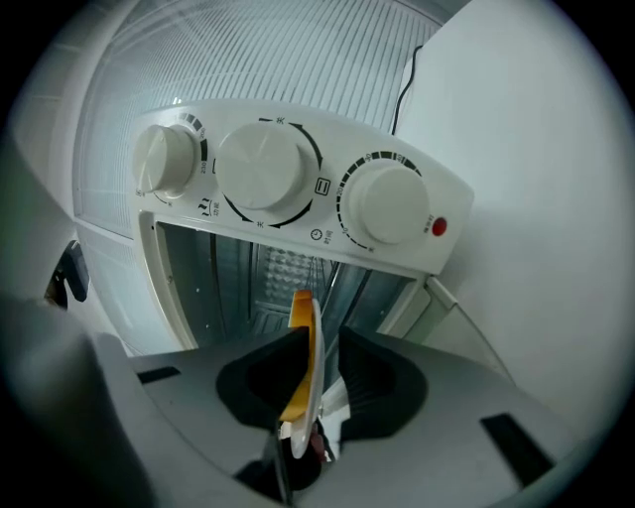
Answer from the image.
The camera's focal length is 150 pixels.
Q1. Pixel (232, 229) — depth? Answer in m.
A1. I'd estimate 0.079 m.

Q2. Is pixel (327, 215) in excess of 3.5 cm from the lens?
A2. Yes

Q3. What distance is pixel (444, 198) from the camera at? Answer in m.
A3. Approximately 0.074 m.

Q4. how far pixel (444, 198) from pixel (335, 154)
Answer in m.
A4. Straight line: 0.071 m.

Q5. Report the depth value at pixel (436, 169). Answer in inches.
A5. Roughly 2.6 in.

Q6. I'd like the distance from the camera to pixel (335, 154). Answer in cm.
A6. Looks like 6.4 cm.

